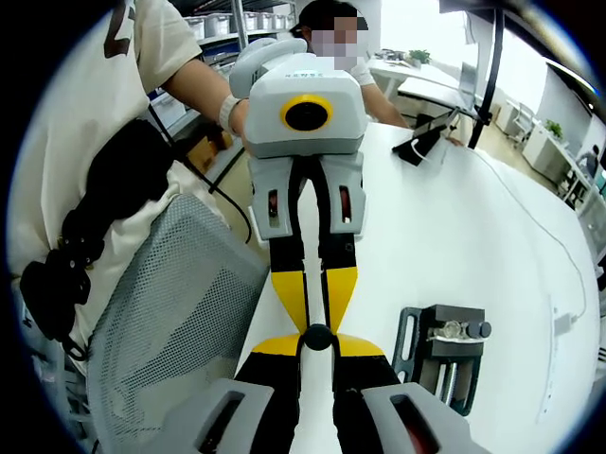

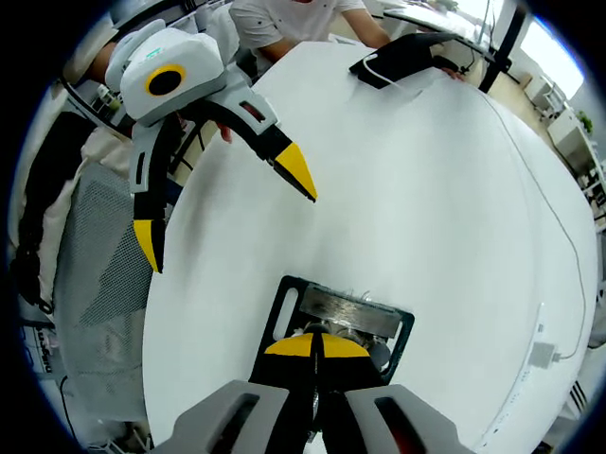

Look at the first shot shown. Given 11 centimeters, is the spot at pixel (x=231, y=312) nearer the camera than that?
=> No.
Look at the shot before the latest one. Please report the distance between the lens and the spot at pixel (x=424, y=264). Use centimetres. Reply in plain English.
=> Looking through the camera, the spot at pixel (x=424, y=264) is about 26.1 centimeters away.
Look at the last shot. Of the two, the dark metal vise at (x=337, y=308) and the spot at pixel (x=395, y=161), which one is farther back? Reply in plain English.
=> For the dark metal vise at (x=337, y=308) versus the spot at pixel (x=395, y=161), the deeper object is the spot at pixel (x=395, y=161).
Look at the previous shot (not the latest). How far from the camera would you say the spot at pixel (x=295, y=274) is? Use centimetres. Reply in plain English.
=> The range from the camera to the spot at pixel (x=295, y=274) is 12.4 centimeters.
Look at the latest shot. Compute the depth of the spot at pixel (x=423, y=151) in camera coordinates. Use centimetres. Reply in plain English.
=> The estimated depth of the spot at pixel (x=423, y=151) from the camera is 21.4 centimeters.
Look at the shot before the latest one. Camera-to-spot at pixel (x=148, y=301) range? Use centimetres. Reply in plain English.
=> The camera is separated from the spot at pixel (x=148, y=301) by 15.5 centimeters.
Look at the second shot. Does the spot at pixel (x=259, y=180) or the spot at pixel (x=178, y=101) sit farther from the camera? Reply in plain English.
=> Of the spot at pixel (x=259, y=180) and the spot at pixel (x=178, y=101), the one with the larger depth is the spot at pixel (x=259, y=180).
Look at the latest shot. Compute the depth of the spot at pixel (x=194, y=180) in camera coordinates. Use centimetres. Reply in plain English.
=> Measured from the camera, the spot at pixel (x=194, y=180) is 23.4 centimeters away.
